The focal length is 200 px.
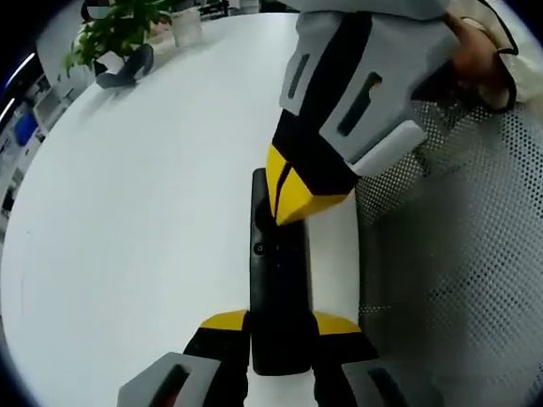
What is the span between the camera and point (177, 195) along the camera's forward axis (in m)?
0.17

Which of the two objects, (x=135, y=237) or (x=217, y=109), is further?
(x=217, y=109)

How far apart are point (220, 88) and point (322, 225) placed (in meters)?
0.26

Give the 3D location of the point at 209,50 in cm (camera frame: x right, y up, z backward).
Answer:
(-16.9, 40.2, -38.7)

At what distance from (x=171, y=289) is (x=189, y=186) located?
3.66 inches

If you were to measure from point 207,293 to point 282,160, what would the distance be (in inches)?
4.19

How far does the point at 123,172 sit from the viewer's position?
19.1cm

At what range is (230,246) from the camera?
146 millimetres

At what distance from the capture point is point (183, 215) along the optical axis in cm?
16.0

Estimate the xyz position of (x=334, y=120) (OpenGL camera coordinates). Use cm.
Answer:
(2.3, 3.2, -6.7)

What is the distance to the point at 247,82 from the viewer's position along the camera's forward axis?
26.6cm

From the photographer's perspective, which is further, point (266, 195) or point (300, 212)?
point (266, 195)

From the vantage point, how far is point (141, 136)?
0.22 meters

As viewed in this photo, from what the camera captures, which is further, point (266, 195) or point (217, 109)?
point (217, 109)

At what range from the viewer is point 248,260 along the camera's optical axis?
0.14 metres

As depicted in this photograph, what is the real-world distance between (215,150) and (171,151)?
0.06m

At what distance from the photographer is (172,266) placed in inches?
5.49

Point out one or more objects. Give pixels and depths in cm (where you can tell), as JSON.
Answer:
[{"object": "table", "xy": [141, 216], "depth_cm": 16.2}, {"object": "remote control", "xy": [278, 282], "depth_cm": 11.1}, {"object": "potted plant", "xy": [123, 24]}]
